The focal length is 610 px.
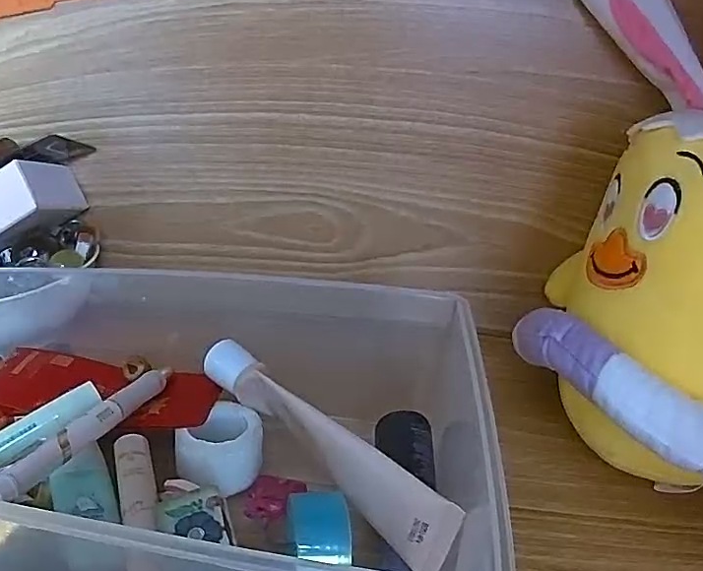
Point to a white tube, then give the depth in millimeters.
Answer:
[339, 440], 215 millimeters

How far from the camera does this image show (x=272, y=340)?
0.938 feet

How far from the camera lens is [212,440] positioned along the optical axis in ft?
0.820

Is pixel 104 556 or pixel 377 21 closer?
pixel 104 556

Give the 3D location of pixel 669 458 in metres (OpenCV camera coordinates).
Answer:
(0.129, 0.056, 0.211)

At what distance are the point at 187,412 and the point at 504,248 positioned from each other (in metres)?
0.226

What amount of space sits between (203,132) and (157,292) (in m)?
0.131

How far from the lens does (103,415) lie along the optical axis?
227 mm

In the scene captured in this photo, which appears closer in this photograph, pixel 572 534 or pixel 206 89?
pixel 572 534

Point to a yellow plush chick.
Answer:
(693,292)

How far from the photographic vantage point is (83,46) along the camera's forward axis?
34.1 centimetres

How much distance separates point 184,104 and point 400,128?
0.129 metres

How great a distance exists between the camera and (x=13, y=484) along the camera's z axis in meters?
0.174

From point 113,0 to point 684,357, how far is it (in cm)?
35.1

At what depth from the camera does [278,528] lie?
9.12 inches

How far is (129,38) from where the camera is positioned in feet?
1.112

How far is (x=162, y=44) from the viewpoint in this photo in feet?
1.117

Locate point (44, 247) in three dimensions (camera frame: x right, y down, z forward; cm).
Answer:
(-18.5, -3.0, 34.3)

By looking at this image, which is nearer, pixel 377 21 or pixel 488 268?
pixel 377 21
